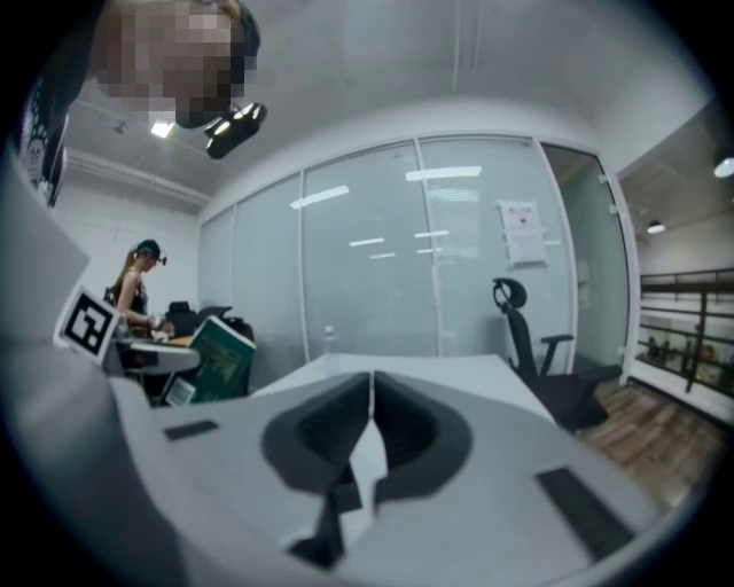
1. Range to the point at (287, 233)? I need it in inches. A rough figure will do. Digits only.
58
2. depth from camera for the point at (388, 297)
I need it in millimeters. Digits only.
1219
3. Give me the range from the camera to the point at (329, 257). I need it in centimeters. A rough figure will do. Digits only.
135
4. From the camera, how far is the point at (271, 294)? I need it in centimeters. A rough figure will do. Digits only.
153
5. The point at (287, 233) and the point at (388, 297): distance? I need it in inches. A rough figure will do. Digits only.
44
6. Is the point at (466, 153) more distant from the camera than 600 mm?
yes
